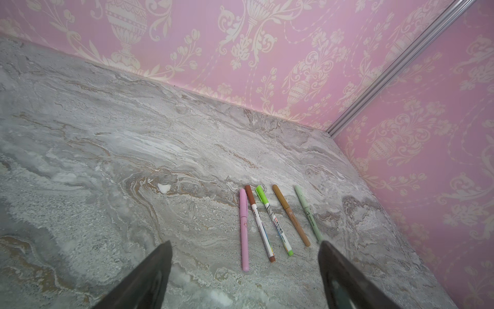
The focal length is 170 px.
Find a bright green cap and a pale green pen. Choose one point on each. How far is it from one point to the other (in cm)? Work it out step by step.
Bright green cap: pixel (259, 191), depth ≈ 38.5 cm
Pale green pen: pixel (297, 187), depth ≈ 45.6 cm
Gap across the image ≈ 10.5 cm
Depth gap = 45.6 - 38.5 = 7.1 cm
Distance = sqrt(gap across the image^2 + depth gap^2) = sqrt(10.5^2 + 7.1^2) = 12.7 cm
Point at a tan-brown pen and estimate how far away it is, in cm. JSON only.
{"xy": [280, 196], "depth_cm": 40.2}
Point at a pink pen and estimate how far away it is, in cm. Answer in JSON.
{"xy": [242, 191], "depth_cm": 36.1}
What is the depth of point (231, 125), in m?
0.515
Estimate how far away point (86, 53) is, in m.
0.428
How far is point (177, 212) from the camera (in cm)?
28.5
